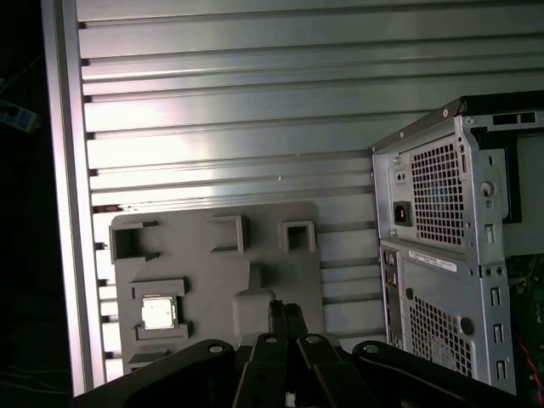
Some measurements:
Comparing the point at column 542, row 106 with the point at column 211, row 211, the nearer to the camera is the point at column 542, row 106.
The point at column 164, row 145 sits 36 centimetres from the camera.
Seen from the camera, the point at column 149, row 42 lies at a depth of 36 centimetres.
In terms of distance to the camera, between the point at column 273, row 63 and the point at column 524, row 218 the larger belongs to the point at column 273, row 63.
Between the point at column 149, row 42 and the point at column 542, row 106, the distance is 36 centimetres.
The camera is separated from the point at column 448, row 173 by 25 centimetres.
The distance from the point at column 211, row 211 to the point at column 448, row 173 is 23 centimetres.
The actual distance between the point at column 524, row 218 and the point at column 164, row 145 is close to 32 centimetres.
